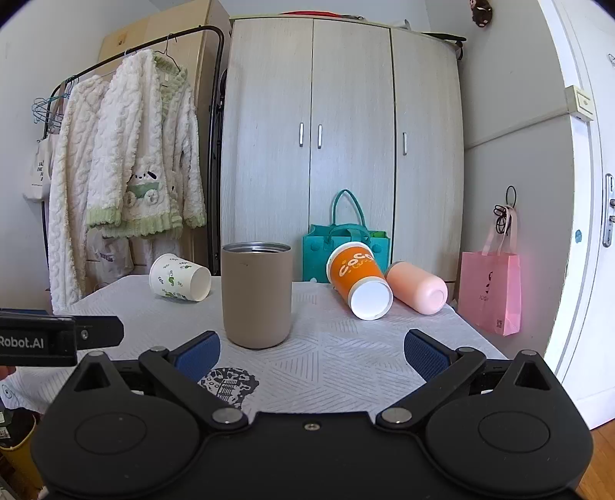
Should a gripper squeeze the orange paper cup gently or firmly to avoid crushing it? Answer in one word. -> Gently
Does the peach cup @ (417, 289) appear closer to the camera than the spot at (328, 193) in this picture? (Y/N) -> Y.
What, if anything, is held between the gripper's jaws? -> Nothing
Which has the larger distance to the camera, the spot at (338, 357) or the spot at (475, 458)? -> The spot at (338, 357).
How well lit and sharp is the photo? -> The room is evenly and brightly lit, and the objects are mostly in clear focus.
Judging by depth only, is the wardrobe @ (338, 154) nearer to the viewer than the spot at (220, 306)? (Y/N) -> N.
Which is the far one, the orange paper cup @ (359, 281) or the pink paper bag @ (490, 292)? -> The pink paper bag.
